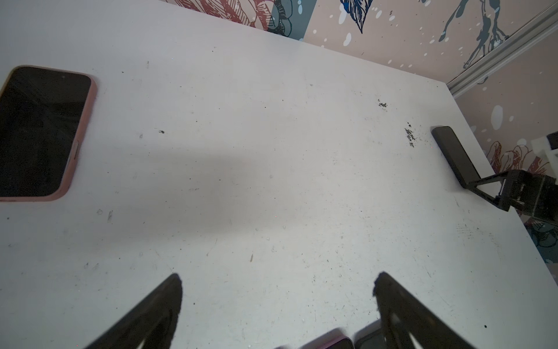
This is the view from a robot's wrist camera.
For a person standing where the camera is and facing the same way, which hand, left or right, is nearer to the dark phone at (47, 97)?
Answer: Left.
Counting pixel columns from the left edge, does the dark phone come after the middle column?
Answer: No.
